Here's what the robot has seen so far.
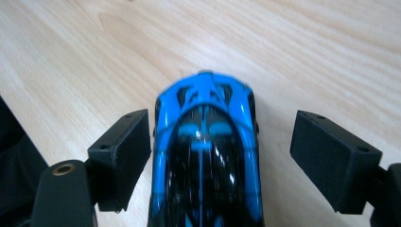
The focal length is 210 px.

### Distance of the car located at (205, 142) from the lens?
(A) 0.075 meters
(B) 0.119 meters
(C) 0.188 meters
B

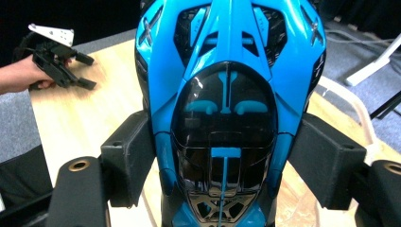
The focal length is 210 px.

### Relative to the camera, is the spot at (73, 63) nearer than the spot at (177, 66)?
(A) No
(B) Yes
A

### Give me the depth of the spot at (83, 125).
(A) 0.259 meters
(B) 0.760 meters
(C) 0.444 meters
C

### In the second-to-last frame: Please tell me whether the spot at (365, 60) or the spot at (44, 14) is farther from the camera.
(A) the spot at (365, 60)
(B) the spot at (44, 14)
B

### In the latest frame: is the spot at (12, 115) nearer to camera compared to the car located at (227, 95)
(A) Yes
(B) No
B

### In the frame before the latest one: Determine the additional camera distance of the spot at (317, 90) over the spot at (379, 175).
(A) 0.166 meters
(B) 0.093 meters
B

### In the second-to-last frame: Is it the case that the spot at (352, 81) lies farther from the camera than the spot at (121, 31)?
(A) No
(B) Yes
A

